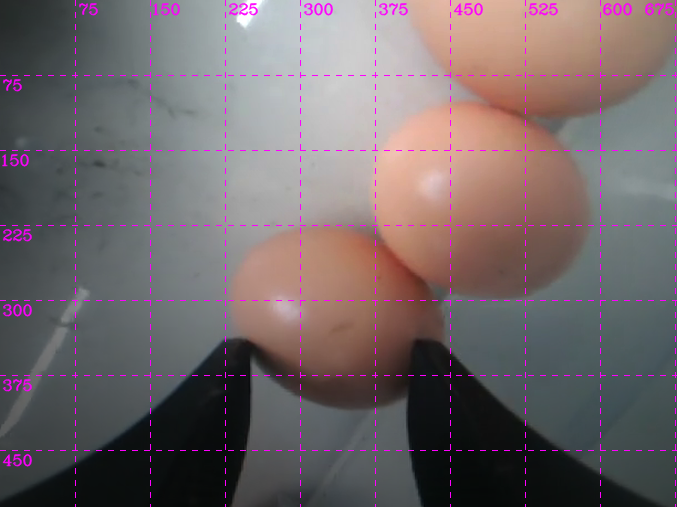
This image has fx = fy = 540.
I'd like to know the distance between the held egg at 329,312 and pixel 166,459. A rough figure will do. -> about 5 centimetres
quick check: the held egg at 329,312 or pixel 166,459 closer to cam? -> pixel 166,459
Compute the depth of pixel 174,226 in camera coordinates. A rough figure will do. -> about 14 centimetres
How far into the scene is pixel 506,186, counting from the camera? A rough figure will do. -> about 11 centimetres
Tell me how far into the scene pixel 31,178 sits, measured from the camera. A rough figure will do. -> about 12 centimetres
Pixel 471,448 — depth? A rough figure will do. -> about 8 centimetres
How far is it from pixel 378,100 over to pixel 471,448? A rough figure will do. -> about 9 centimetres
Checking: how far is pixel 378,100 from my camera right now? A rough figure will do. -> about 13 centimetres
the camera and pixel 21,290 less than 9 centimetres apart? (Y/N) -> N
